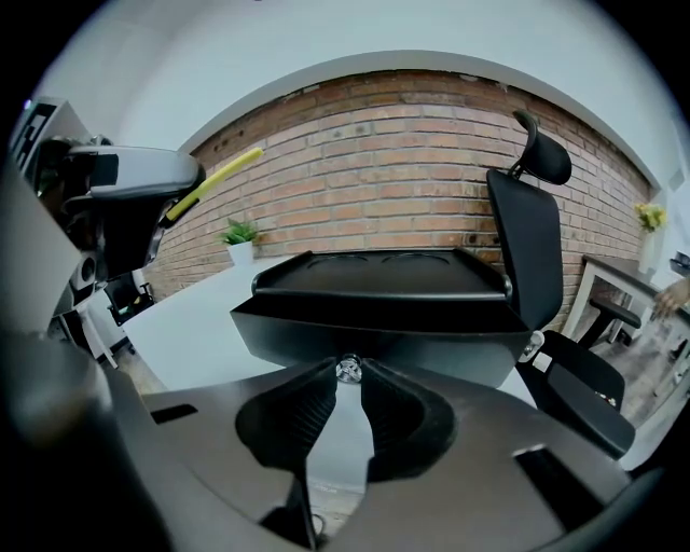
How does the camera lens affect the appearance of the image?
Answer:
The image has strong fisheye distortion, with straight edges appearing curved and the corners darkened.
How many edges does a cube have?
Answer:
Twelve edges
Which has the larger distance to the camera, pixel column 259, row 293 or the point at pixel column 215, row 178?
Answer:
Pixel column 259, row 293.
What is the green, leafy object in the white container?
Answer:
It is a small potted plant.
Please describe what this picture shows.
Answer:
The picture is a wide-angle view from a gripper in a room with a brick wall, showing a dark box-like object on a white table, office seating, potted greenery and another robotic device holding a yellow stick-like object.
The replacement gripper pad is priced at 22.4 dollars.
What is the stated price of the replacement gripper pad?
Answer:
The replacement gripper pad is priced at 22.4 dollars.
